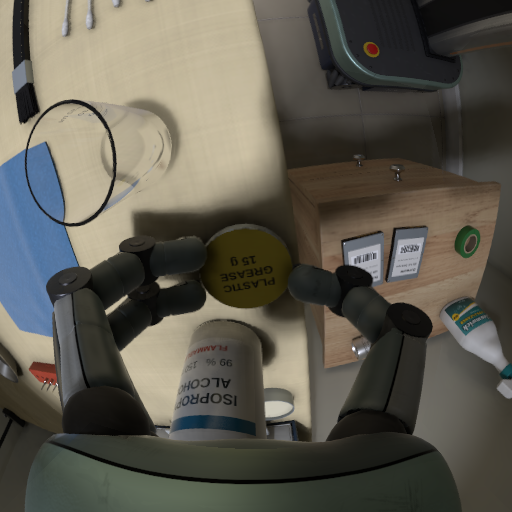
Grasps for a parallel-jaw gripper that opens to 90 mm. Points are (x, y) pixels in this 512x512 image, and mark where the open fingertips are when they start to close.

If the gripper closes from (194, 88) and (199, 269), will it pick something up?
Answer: No

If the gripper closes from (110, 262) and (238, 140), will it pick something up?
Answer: No

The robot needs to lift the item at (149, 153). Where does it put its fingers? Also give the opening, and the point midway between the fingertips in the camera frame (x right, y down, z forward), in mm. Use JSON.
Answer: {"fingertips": [[104, 81], [121, 225]], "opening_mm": 65, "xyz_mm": [-61, -42, 84]}

